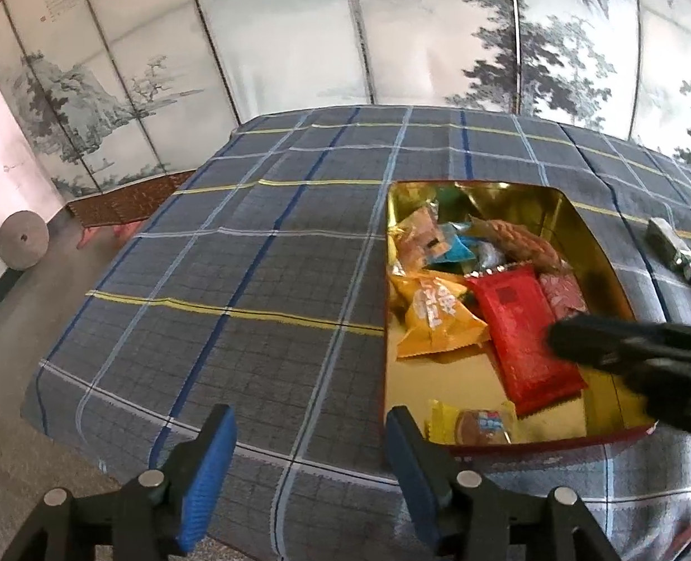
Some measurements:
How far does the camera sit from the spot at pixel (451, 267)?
about 27.5cm

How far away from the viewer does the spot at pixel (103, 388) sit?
about 24.1cm

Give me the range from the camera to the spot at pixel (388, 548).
about 14.4cm

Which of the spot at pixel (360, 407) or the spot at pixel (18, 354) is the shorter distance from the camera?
the spot at pixel (360, 407)

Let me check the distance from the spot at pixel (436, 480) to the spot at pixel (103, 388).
about 29.8cm

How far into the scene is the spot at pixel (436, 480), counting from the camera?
about 7.3cm

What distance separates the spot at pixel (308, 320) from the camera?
about 26.9cm

